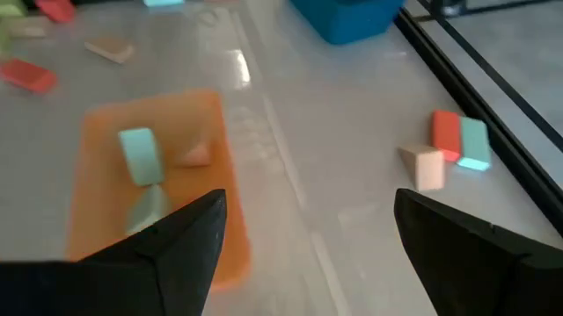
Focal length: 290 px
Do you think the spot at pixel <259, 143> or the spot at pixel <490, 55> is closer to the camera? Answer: the spot at pixel <259, 143>
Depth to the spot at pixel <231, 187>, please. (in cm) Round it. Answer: 29 cm
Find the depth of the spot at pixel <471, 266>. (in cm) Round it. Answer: 7 cm
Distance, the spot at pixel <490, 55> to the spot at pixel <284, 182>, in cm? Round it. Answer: 197 cm
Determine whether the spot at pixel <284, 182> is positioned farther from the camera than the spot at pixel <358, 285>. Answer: yes
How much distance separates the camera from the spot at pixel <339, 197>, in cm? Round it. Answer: 30 cm
